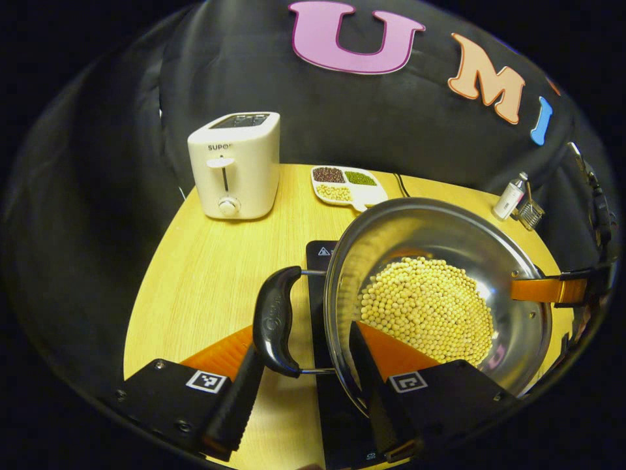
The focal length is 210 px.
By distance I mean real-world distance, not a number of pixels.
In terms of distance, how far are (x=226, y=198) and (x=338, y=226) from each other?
182mm

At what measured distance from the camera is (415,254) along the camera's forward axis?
0.742ft

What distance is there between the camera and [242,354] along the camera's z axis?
9.1 cm

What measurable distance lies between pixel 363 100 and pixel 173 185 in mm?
527

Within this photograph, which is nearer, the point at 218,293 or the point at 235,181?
the point at 218,293

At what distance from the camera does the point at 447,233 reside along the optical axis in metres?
0.216

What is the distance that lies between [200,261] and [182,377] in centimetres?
22.4

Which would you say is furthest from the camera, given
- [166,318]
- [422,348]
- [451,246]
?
[451,246]

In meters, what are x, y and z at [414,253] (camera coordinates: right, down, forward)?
(0.120, 0.025, 0.226)

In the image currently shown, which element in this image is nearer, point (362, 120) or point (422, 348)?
point (422, 348)

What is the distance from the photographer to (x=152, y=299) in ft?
0.634

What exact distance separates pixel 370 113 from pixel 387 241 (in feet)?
1.221

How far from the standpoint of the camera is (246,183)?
266mm

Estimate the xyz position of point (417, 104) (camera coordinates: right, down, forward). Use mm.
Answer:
(245, -349, 350)

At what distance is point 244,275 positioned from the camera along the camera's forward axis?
248 mm

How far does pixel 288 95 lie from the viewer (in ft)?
1.143

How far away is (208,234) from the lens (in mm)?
290

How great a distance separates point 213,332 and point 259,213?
8.10 inches

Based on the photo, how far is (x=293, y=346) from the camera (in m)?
0.172

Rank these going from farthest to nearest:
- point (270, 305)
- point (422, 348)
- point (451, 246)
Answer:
point (451, 246) > point (422, 348) > point (270, 305)

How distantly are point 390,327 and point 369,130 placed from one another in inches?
18.09

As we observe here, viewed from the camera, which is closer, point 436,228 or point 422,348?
point 422,348

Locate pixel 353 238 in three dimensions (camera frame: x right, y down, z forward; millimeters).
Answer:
(31, 3, 156)
